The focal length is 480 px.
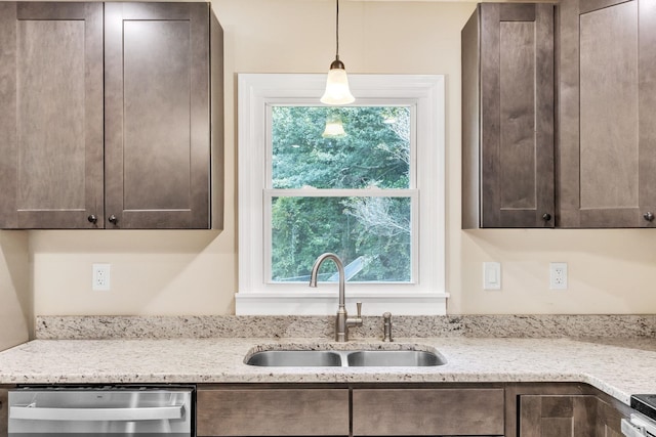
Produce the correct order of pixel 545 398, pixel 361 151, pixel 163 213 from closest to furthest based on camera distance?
pixel 545 398
pixel 163 213
pixel 361 151

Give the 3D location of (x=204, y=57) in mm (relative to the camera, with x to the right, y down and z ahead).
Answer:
(-494, -644, 1921)

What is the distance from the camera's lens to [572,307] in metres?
2.21

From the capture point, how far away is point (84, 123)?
6.28 feet

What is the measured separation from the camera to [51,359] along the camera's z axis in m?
1.79

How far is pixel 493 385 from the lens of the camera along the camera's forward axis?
1.62 meters

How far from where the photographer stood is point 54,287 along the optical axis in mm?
2203

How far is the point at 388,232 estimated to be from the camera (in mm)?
2291

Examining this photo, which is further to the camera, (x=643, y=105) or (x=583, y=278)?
(x=583, y=278)

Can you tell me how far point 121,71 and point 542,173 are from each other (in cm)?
175

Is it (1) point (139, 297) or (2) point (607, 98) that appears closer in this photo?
(2) point (607, 98)

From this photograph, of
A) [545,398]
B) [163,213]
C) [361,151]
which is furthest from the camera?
[361,151]

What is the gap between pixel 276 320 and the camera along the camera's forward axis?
7.11 feet

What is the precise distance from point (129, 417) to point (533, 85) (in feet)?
6.39

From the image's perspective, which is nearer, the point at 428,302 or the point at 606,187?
the point at 606,187

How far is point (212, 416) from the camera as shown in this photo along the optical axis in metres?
1.61

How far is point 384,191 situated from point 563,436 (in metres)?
1.20

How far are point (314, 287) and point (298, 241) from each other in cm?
31

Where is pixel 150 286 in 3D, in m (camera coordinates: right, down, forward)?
(-0.82, 0.31, 2.21)

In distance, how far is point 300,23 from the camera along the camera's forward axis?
224 cm

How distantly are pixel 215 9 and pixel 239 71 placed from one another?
0.31 meters

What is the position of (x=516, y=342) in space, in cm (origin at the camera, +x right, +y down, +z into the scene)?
(82, 54, 208)

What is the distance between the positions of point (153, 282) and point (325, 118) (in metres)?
1.11
